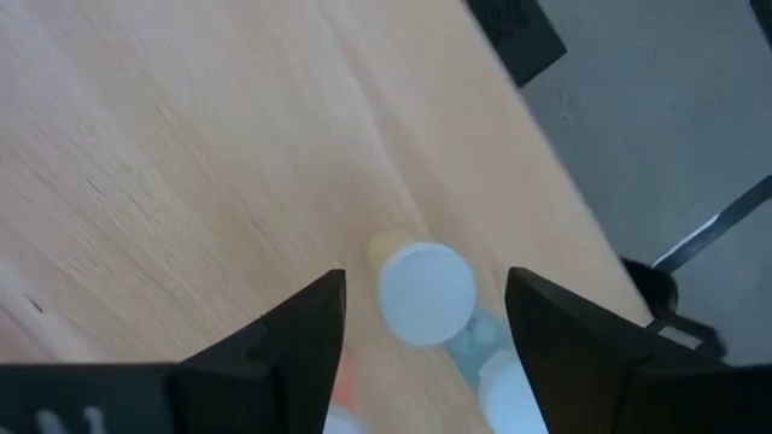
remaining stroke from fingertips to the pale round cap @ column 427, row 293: 1.6 centimeters.
